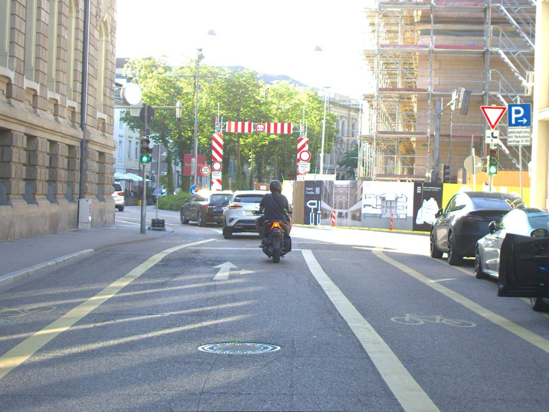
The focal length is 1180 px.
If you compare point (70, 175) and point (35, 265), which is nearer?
point (35, 265)

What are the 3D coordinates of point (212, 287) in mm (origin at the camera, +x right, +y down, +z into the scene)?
(-964, 1257, 18237)

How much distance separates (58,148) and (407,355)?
76.8ft

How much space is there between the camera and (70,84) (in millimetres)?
35242

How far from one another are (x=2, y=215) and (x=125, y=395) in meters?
18.3

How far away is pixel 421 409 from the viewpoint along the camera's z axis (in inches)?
331

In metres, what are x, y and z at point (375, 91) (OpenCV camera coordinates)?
(5.25, -5.87, 61.05)

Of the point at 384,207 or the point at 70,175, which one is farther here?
the point at 384,207

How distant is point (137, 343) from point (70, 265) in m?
11.8

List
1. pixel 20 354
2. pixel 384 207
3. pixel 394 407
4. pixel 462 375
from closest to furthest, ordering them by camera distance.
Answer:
pixel 394 407 < pixel 462 375 < pixel 20 354 < pixel 384 207

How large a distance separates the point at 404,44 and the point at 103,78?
31581 millimetres

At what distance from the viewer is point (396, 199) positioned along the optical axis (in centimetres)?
4847

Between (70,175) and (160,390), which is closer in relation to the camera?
(160,390)

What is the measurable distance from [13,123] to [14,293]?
10987mm

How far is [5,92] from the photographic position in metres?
26.9

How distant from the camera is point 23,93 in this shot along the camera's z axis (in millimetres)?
28702

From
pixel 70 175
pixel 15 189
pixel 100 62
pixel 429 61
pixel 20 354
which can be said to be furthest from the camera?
pixel 429 61

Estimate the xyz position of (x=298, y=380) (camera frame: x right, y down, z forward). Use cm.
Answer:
(19, 139, 946)

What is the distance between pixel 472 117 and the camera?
5651cm

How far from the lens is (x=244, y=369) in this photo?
9.96 metres

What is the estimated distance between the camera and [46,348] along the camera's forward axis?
1124cm

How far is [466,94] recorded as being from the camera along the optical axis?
51.4 metres

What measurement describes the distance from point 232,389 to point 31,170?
2150 centimetres
